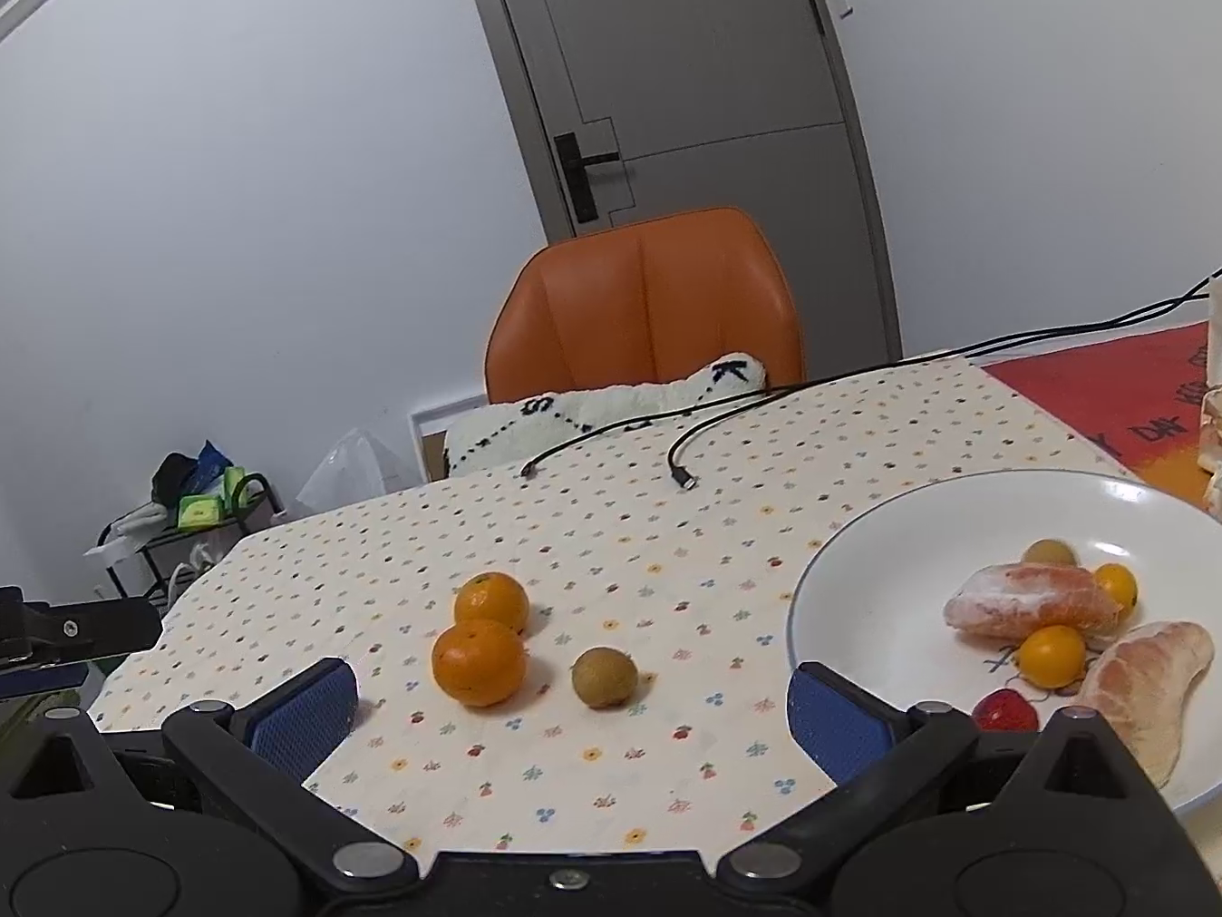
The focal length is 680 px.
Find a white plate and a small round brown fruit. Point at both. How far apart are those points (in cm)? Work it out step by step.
White plate: pixel (867, 557), depth: about 27.6 cm
Small round brown fruit: pixel (602, 675), depth: about 28.1 cm
Gap across the image: about 12.6 cm
Depth gap = 28.1 - 27.6 = 0.5 cm
Straight-line distance = sqrt(gap across the image^2 + depth gap^2) = sqrt(12.6^2 + 0.5^2) = 12.6 cm
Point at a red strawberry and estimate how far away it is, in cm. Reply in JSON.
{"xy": [1003, 713], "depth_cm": 17.9}
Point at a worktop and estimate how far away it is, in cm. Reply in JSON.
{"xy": [640, 504], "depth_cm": 45.9}
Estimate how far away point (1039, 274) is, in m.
0.963
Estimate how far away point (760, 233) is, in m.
0.841
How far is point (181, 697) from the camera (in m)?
0.385
